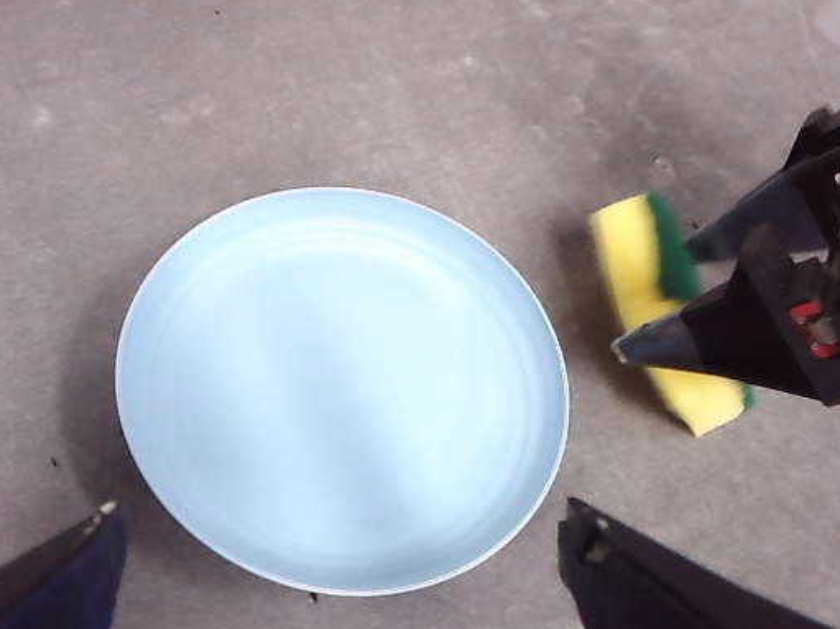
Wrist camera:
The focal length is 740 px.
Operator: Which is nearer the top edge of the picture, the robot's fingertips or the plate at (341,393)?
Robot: the plate at (341,393)
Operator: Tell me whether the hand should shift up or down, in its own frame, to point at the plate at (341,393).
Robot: down
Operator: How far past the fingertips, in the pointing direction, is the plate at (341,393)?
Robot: 21 centimeters
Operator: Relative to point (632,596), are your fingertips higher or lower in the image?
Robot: higher
